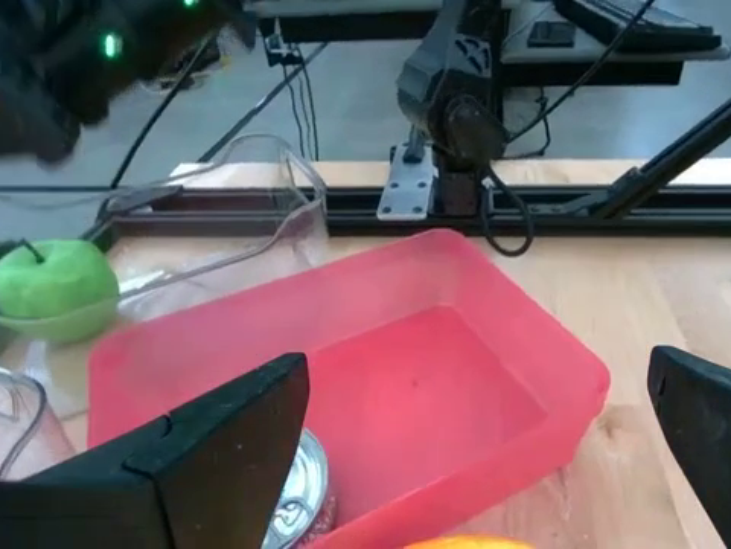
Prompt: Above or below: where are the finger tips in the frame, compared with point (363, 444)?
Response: Above

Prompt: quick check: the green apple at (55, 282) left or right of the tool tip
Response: Left

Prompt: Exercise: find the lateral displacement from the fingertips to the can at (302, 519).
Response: Left by 0.071 m

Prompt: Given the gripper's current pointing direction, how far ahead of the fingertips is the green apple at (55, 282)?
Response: 0.226 m

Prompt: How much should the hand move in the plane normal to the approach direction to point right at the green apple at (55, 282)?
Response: Left by 0.276 m / down by 0.064 m

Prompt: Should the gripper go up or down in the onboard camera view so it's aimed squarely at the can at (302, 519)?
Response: Down

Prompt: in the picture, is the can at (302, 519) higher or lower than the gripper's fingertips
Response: Lower

